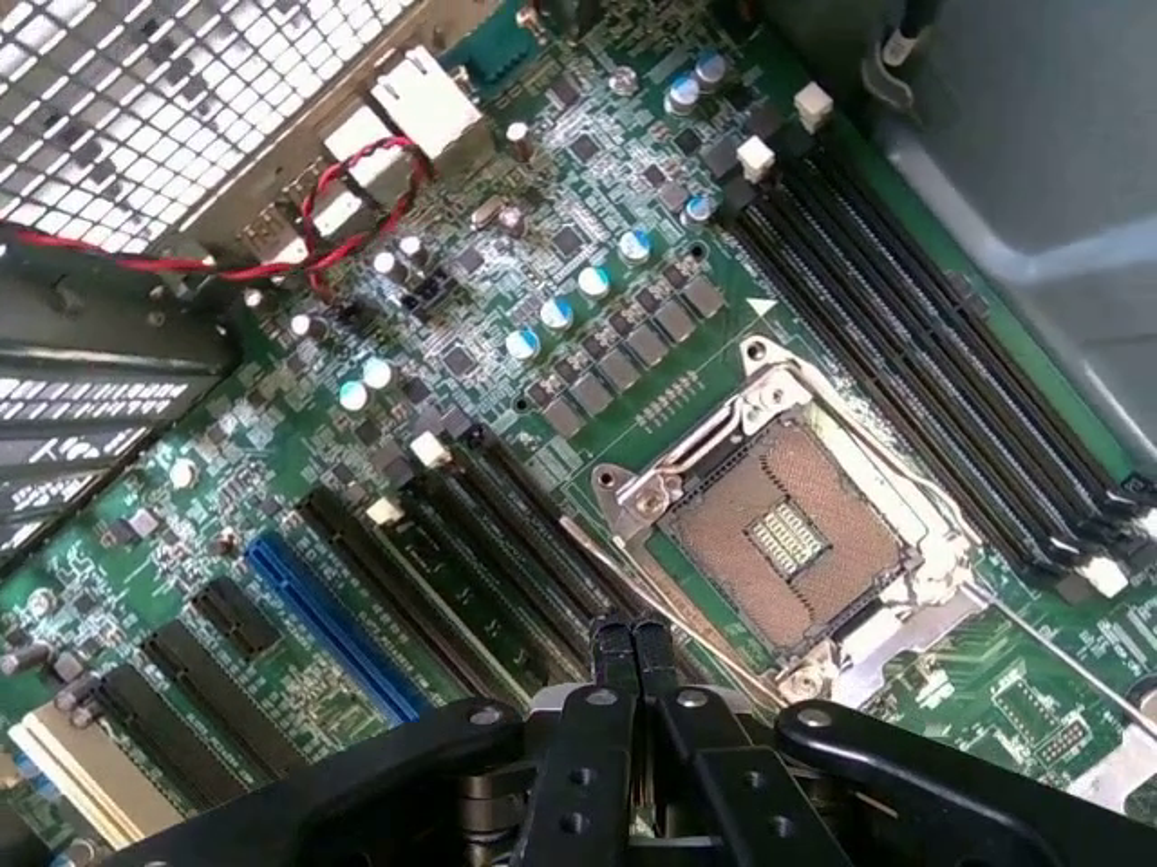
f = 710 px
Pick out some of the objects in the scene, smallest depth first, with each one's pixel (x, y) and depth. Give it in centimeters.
blue silver capacitor: [711, 67], 19.3 cm
blue silver capacitor: [684, 93], 19.3 cm
blue silver capacitor: [698, 210], 19.4 cm
blue silver capacitor: [635, 246], 19.5 cm
blue silver capacitor: [557, 315], 19.6 cm
blue silver capacitor: [523, 344], 19.7 cm
black memory slot: [940, 331], 19.9 cm
black memory slot: [1078, 459], 19.9 cm
black memory slot: [836, 329], 20.0 cm
blue expansion slot: [279, 568], 20.0 cm
black memory slot: [326, 513], 20.0 cm
black memory slot: [221, 602], 20.1 cm
black memory slot: [536, 504], 20.2 cm
black memory slot: [172, 647], 20.2 cm
black memory slot: [989, 439], 20.3 cm
green motherboard: [545, 251], 20.4 cm
black memory slot: [489, 546], 20.4 cm
black memory slot: [187, 761], 20.8 cm
black memory slot: [545, 640], 20.9 cm

